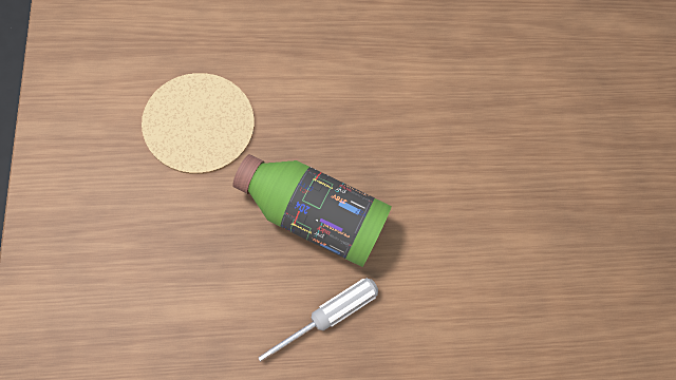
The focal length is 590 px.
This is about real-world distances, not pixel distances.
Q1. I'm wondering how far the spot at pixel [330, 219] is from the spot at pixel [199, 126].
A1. 6.1 inches

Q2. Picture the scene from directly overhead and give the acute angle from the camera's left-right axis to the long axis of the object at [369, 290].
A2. 33 deg

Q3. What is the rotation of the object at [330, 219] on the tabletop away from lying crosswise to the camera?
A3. 26 deg

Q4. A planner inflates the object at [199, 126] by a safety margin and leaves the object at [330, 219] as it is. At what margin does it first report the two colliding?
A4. 0.8 inches

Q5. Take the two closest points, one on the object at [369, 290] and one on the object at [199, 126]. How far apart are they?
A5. 5.7 inches

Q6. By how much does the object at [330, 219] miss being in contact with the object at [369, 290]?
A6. 0.4 inches

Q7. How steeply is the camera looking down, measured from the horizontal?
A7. 70 deg

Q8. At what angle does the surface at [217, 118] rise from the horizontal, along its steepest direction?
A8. 0 deg

